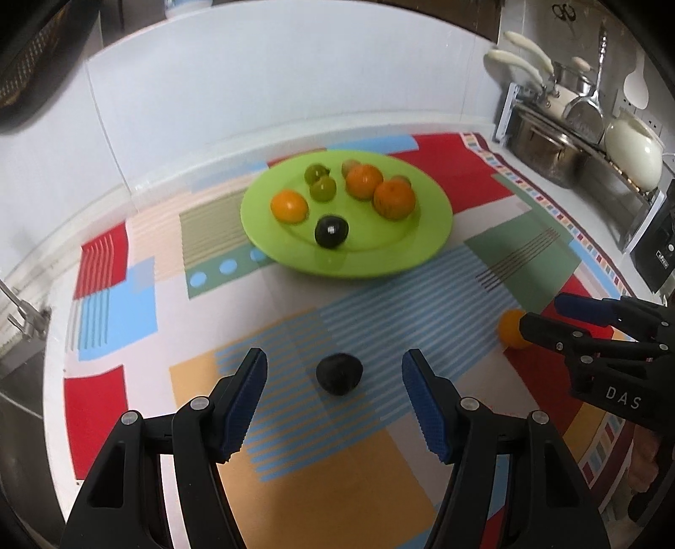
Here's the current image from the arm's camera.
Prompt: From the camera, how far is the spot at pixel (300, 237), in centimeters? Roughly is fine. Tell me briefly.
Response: Depth: 23 centimeters.

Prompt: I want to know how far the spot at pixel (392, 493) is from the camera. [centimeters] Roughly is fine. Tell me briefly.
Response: Around 12 centimeters.

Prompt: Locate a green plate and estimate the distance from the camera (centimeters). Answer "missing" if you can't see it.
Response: (426, 248), 21 centimeters

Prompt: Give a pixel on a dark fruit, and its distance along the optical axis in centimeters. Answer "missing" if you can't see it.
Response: (338, 373), 14 centimeters

